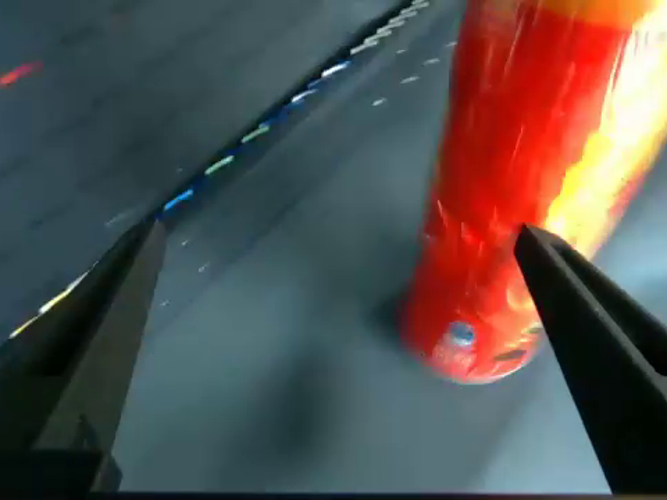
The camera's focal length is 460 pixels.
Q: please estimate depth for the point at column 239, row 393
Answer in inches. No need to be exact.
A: Looks like 9 in.
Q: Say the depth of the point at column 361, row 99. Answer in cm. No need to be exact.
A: Somewhere near 30 cm.
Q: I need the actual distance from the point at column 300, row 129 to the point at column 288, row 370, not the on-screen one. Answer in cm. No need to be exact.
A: It comes to 13 cm.
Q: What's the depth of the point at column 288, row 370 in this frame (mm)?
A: It's about 231 mm away.
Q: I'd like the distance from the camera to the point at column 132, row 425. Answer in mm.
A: The point at column 132, row 425 sits about 218 mm away.
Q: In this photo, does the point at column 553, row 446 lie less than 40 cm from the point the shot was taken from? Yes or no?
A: Yes
